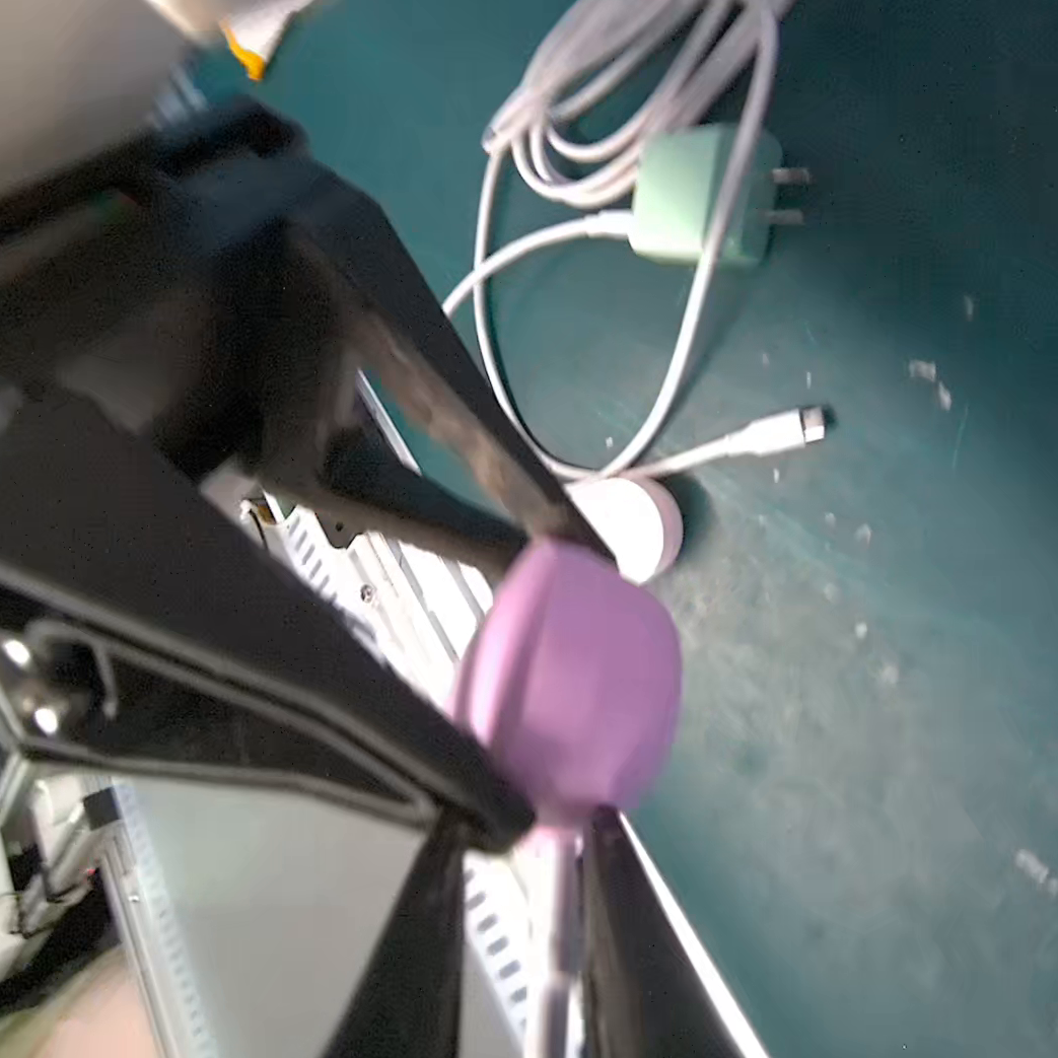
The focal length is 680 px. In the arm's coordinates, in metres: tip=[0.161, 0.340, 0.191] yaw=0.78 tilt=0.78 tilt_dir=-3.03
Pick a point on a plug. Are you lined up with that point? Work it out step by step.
Plug: pixel (682, 163)
Spot straight below the gripper: (547, 864)
Gap right in the image ≈ -0.050 m, after correcting for the viewing angle (in raw pixels, the point is right of the landing spot)
Gap up in the image ≈ 0.150 m
Image right, in the arm's axes = (cos(yaw), sin(yaw)) = (cos(0.78), sin(0.78)) = (0.711, 0.703)
Image up, in the arm's axes = (-sin(yaw), cos(yaw)) = (-0.703, 0.711)
Move = gap right · image right + gap up · image up = -0.050 · (0.711, 0.703) + 0.150 · (-0.703, 0.711) = (-0.141, 0.071) m
Target = tip + move = (0.161, 0.340) + (-0.141, 0.071) = (0.020, 0.411) m
Distance to move = √((-0.141)² + 0.071²) = 0.158 m
Lined up (within 0.02 m)? 0.158 ≥ 0.02, so no
